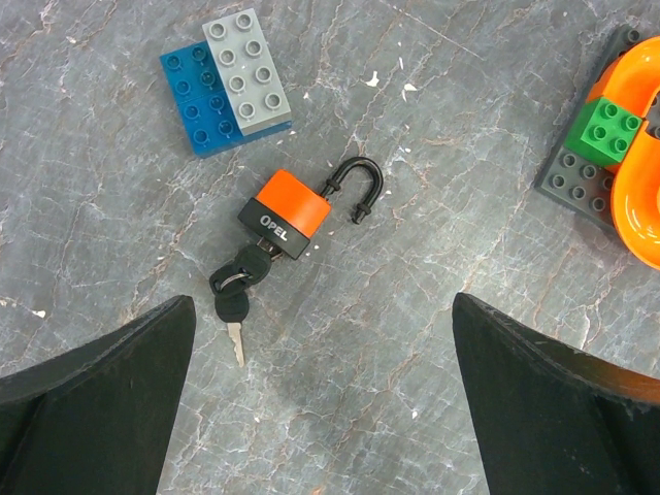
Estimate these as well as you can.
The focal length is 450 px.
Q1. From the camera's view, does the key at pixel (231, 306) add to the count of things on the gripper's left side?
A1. yes

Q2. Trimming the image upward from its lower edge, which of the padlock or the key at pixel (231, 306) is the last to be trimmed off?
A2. the padlock

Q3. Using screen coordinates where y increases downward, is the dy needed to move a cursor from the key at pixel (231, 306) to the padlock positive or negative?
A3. negative

